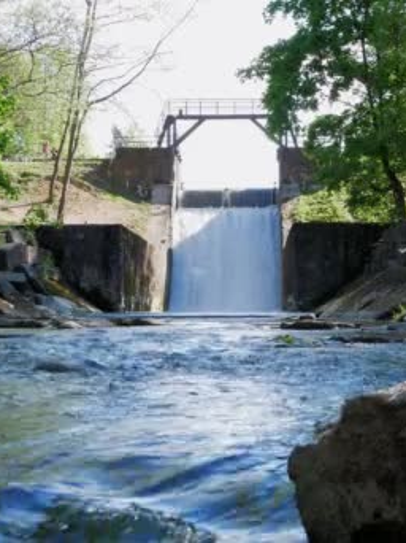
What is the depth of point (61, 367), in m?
5.488
